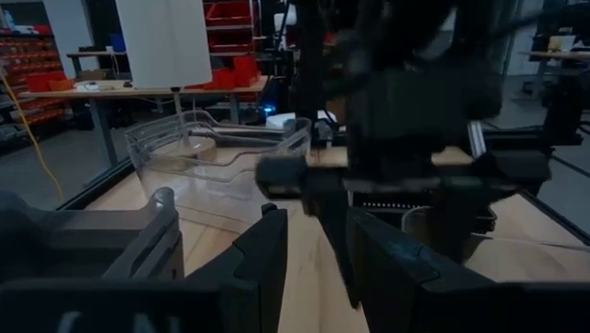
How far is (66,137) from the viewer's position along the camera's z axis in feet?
11.933

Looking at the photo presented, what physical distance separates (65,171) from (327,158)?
2878 millimetres

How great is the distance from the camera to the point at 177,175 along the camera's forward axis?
0.436 m

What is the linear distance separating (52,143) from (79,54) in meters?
1.048

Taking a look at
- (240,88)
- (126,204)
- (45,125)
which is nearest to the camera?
(126,204)

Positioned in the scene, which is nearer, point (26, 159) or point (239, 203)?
point (239, 203)

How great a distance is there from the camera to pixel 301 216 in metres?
0.478

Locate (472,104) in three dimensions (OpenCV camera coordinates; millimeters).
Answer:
(87, -31, 152)

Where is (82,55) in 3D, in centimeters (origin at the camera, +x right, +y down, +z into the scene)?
(-227.2, -119.0, 329.4)

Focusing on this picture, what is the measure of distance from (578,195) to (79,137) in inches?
188.22

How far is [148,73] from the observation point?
59.6cm

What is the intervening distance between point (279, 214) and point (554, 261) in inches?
16.55

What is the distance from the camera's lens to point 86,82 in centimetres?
235.9

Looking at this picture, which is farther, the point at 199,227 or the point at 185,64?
the point at 185,64

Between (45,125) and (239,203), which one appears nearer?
(239,203)

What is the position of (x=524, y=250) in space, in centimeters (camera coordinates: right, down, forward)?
(28.7, 10.5, 38.3)

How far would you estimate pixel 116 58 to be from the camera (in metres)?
3.443

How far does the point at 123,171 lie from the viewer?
0.630 meters

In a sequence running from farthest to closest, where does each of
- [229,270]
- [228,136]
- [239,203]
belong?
[228,136] > [239,203] > [229,270]

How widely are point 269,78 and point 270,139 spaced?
1.490 meters

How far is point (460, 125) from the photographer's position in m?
0.154

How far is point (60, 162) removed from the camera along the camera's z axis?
9.484ft

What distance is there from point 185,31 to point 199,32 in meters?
0.036
